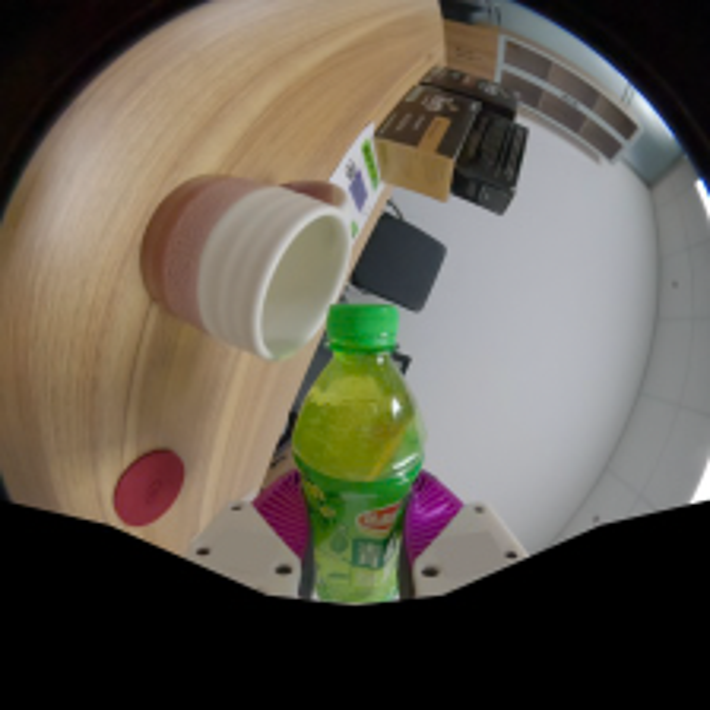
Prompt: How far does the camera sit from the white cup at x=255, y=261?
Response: 8.3 cm

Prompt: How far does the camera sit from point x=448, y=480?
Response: 138.5 cm

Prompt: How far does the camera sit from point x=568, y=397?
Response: 123.1 cm

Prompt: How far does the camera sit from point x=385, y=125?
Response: 23.4 cm

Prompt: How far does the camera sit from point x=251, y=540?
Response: 7.1 cm

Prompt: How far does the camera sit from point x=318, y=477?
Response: 9.5 cm

